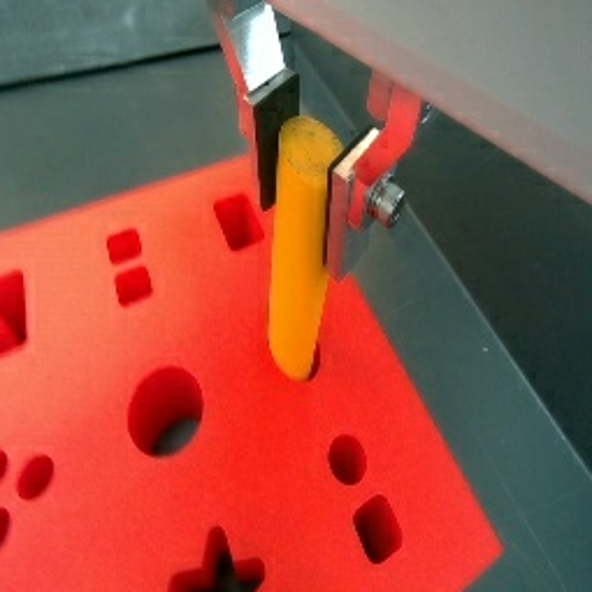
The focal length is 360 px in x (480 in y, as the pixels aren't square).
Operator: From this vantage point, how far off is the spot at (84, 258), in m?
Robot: 0.208 metres.
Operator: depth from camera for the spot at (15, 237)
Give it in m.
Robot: 0.211 metres.
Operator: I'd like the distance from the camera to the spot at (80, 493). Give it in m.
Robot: 0.151 metres.
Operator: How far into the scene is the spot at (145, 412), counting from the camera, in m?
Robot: 0.188 metres.
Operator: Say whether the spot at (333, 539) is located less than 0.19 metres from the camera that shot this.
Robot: Yep.
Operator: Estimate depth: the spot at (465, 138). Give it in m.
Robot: 0.279 metres.
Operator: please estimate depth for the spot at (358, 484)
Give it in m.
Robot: 0.165 metres.
